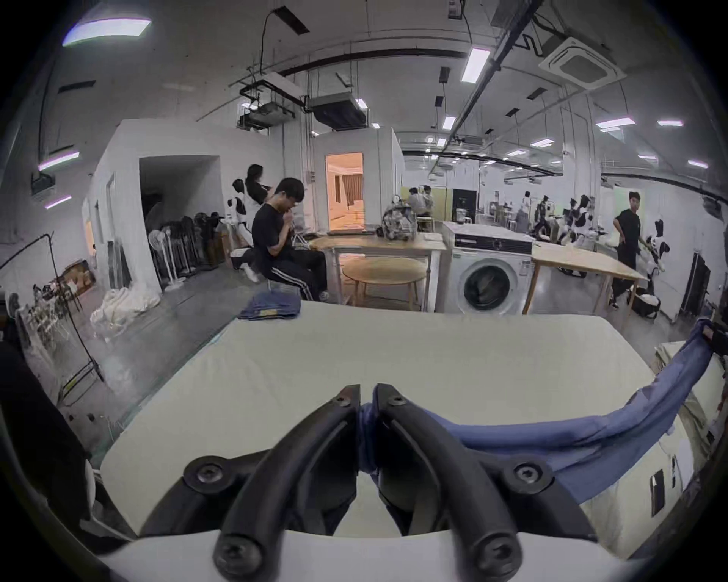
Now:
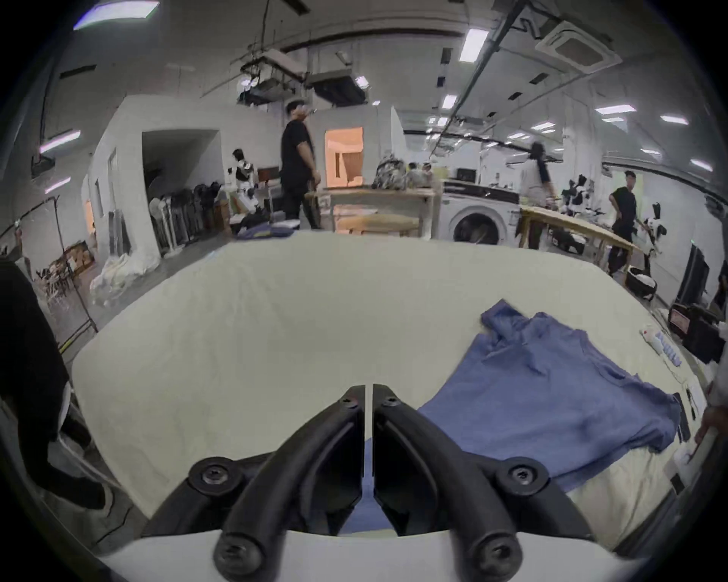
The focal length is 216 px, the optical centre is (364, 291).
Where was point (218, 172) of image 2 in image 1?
[217, 200]
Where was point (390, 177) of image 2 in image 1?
[398, 226]
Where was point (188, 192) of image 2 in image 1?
[188, 221]
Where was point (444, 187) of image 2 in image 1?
[455, 240]
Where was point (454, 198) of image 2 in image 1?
[465, 252]
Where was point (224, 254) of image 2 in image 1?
[228, 338]
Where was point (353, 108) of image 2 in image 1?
[353, 132]
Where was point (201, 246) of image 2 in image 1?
[202, 280]
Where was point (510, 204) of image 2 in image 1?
[522, 255]
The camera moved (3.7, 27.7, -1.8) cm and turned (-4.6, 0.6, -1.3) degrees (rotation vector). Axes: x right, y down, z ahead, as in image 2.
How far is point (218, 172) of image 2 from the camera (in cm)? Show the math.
Same point in image 1: (217, 200)
Lens distortion: too large to triangulate
Estimated depth ≈ 353.6 cm
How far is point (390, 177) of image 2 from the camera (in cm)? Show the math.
Same point in image 1: (398, 226)
Lens distortion: too large to triangulate
Estimated depth ≈ 149.9 cm
